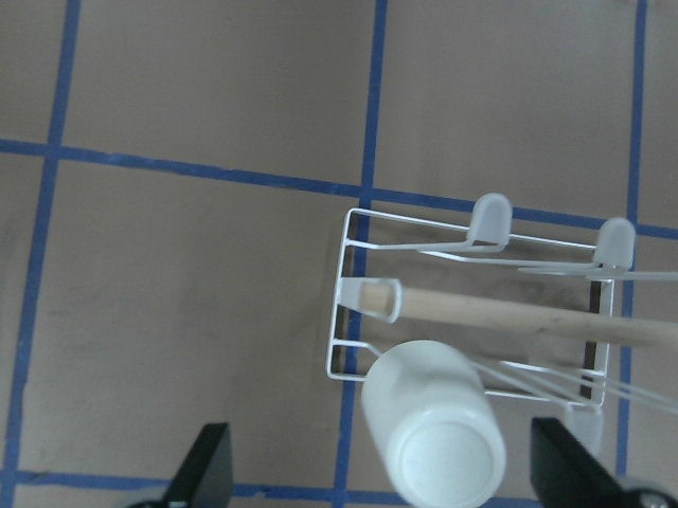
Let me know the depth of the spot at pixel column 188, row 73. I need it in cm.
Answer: 38.0
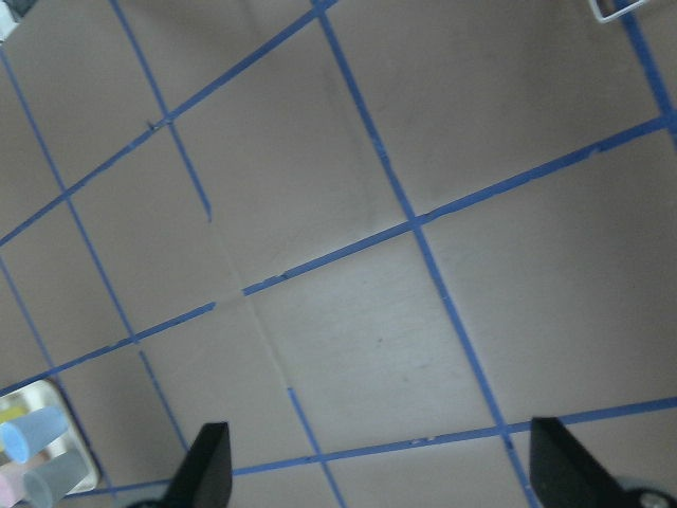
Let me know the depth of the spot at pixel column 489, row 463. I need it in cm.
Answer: 53.6
